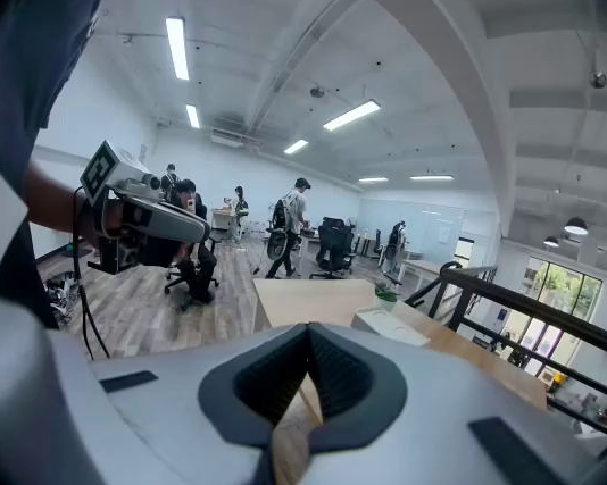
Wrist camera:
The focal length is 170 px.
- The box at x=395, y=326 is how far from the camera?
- Close to 53.5 cm.
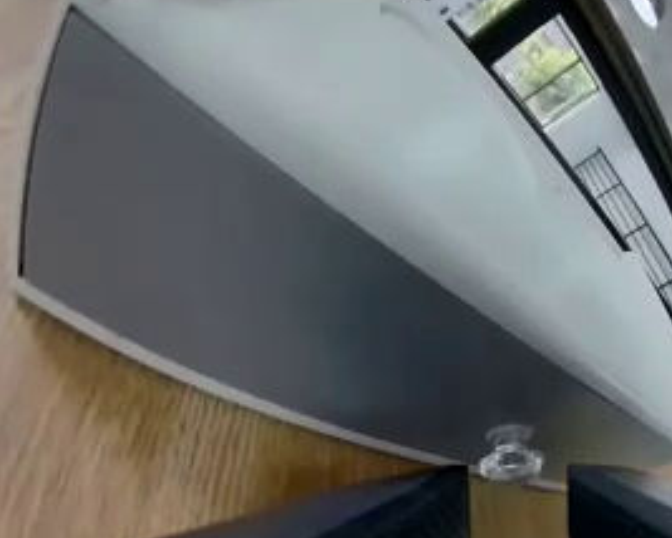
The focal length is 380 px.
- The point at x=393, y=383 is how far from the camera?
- Close to 9.2 cm.
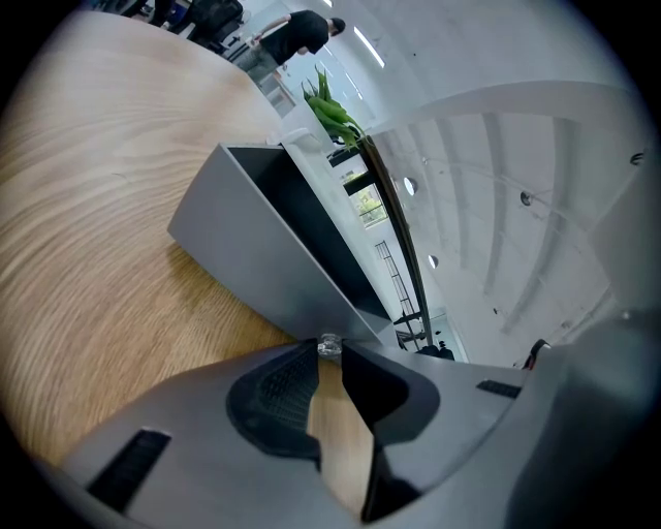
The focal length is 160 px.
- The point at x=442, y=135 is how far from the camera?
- Close to 277.8 cm.
